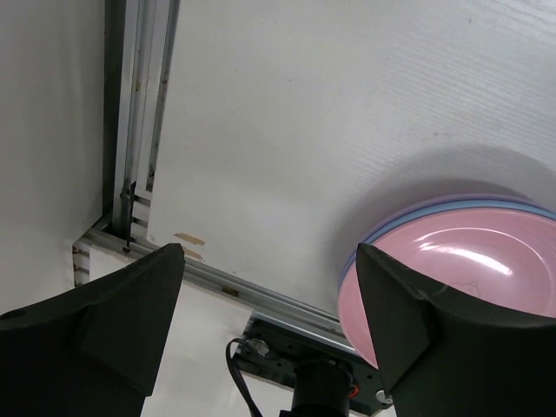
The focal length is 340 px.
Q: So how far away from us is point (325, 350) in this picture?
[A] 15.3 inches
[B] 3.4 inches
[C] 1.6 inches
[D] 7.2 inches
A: A
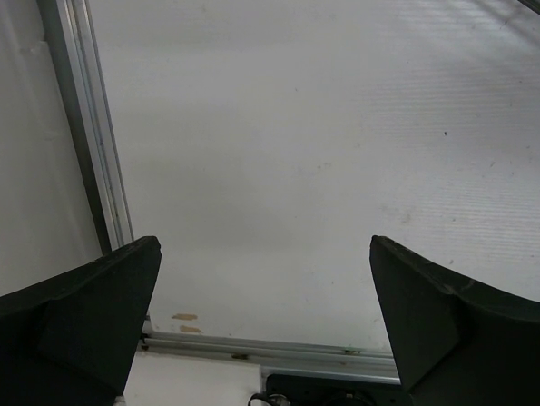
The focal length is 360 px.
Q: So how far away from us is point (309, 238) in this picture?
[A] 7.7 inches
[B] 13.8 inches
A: B
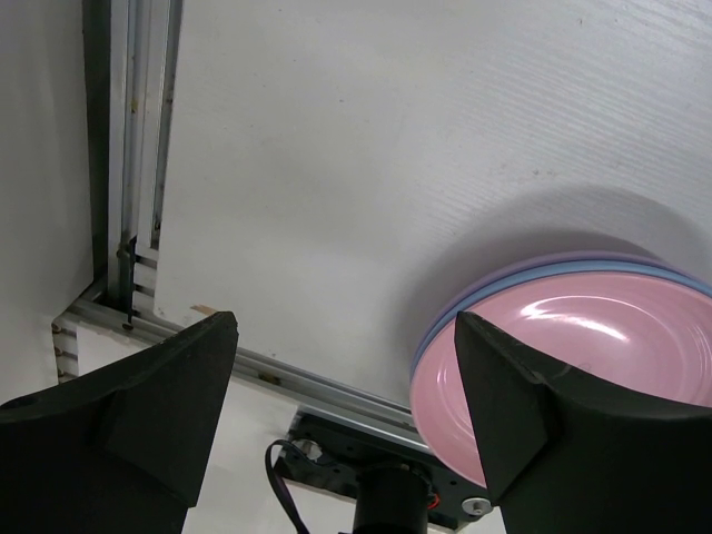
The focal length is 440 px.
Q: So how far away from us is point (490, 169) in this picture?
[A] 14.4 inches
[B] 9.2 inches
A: B
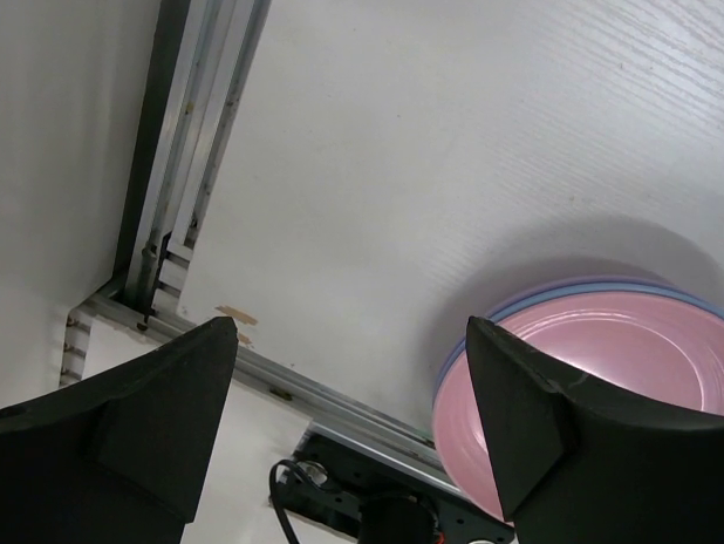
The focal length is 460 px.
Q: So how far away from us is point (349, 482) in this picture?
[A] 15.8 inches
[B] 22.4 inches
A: A
